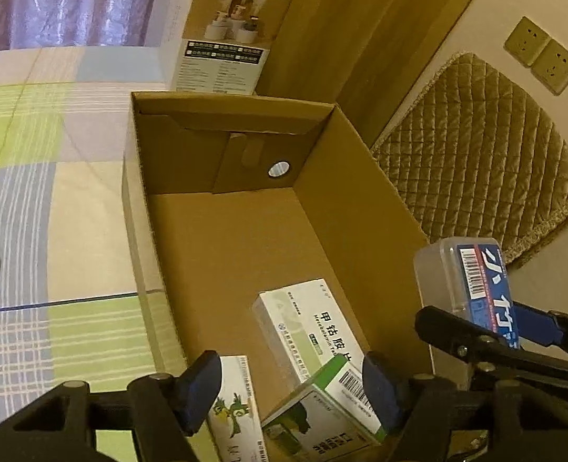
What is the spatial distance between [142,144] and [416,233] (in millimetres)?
256

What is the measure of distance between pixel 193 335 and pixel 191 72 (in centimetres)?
36.2

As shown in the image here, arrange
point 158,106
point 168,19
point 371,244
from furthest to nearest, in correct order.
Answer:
1. point 168,19
2. point 371,244
3. point 158,106

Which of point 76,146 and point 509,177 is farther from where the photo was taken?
point 509,177

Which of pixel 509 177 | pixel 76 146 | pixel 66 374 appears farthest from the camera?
pixel 509 177

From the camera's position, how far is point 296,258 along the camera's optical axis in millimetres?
422

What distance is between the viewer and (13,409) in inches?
8.88

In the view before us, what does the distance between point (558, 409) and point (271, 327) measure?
0.919 feet

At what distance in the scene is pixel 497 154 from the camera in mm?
660

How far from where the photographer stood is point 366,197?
369 mm

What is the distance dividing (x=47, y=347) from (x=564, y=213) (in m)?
0.730

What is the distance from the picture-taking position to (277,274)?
0.399 meters

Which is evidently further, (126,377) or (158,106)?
(158,106)

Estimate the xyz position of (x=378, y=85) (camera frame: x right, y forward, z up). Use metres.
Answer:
(0.220, 0.867, 0.345)

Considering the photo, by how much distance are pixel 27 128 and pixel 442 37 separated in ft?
2.774

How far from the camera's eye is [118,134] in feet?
1.451

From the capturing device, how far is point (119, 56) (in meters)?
0.548

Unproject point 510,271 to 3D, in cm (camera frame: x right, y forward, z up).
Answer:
(46.6, 71.1, -7.5)

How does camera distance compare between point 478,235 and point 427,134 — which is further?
point 427,134

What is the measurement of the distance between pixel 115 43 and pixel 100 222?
1278mm

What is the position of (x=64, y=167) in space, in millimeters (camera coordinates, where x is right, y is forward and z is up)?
(-241, 384, 75)

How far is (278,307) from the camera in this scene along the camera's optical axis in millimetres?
342

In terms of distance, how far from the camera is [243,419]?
0.863 ft
